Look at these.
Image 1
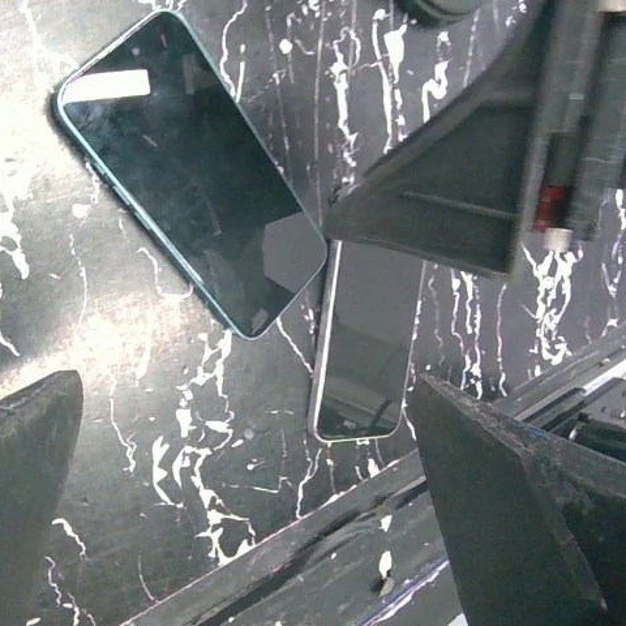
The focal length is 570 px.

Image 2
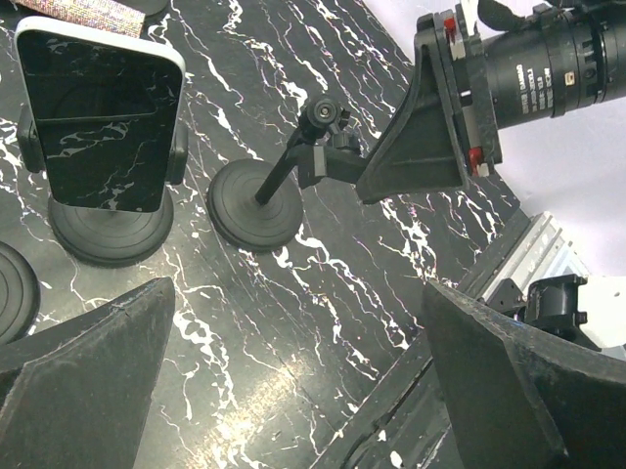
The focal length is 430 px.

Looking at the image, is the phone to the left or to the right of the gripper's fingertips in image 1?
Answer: left
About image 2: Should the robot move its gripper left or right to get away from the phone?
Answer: right
